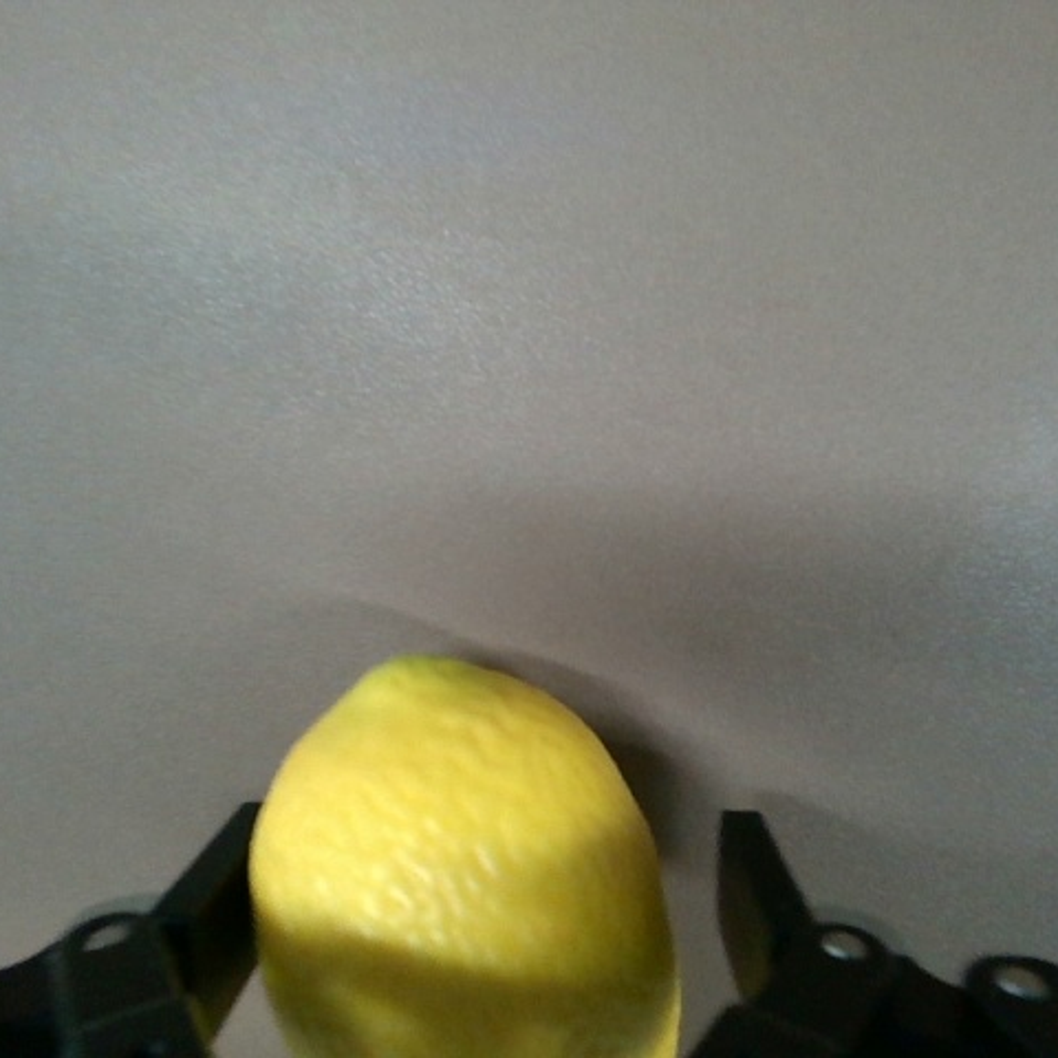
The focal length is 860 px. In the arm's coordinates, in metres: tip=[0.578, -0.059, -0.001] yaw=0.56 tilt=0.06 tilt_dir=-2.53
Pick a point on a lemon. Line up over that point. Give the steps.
Lemon: pixel (466, 871)
Where the gripper would land: (502, 861)
Offset right in the image: about 0.002 m
Offset up in the image: about 0.024 m
Image right, in the arm's axes = (cos(yaw), sin(yaw)) = (cos(0.56), sin(0.56)) = (0.847, 0.531)
Image up, in the arm's axes = (-sin(yaw), cos(yaw)) = (-0.531, 0.847)
Move = offset right * image right + offset up * image up = 0.002 * (0.847, 0.531) + 0.024 * (-0.531, 0.847) = (-0.011, 0.021) m
New position = tip + move = (0.578, -0.059) + (-0.011, 0.021) = (0.567, -0.038) m
Distance to move = sqrt((-0.011)^2 + 0.021^2) = 0.024 m
Lined up before the move (within 0.02 m)? 0.024 >= 0.02, so no
